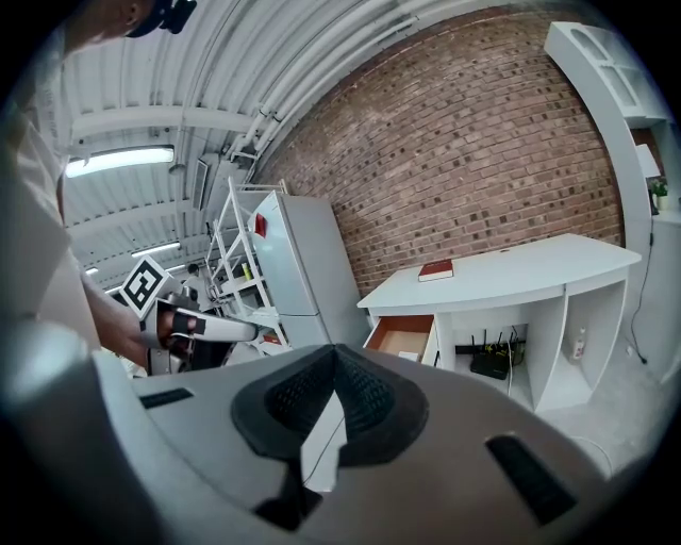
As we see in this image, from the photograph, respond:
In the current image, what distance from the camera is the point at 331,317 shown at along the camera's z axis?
1.129m

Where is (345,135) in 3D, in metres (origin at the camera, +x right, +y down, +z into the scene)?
(0.073, -1.163, 1.170)

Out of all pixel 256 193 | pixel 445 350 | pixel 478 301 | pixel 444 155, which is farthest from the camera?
pixel 256 193

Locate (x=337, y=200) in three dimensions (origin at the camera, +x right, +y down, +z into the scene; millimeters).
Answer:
(9, -628, 1410)

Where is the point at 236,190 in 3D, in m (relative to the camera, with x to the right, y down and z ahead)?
(-0.951, -0.755, 1.303)

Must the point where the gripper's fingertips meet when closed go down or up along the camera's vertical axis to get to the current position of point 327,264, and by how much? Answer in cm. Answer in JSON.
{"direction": "up", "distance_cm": 8.9}

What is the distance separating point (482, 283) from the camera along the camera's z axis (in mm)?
489

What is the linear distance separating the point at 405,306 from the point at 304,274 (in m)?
0.650

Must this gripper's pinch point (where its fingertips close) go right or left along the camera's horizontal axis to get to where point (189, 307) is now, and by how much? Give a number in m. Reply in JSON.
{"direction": "left", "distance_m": 0.208}

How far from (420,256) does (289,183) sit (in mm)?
1628

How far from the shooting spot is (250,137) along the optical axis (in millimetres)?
1350

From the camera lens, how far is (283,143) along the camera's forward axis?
1.645m

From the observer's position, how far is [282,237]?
1.011m

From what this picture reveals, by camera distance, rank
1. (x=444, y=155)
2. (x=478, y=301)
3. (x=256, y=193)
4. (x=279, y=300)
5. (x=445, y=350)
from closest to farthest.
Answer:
(x=478, y=301)
(x=445, y=350)
(x=444, y=155)
(x=279, y=300)
(x=256, y=193)

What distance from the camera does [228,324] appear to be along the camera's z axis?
0.565 ft

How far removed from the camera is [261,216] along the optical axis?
1.083 meters

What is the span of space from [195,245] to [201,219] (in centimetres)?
149.3

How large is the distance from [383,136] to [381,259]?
3.170 ft

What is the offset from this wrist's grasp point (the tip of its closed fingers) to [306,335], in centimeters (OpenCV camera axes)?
(-21.7, 44.6, 104.2)

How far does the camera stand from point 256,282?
4.319 ft

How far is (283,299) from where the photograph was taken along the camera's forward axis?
1198 millimetres

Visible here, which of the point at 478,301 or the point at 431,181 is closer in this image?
the point at 478,301

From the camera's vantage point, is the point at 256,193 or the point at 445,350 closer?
the point at 445,350

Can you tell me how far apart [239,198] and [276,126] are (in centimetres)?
87.8

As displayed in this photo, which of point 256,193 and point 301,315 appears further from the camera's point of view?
point 256,193

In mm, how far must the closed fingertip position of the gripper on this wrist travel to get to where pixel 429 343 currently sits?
622

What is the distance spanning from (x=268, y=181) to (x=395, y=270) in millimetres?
2043
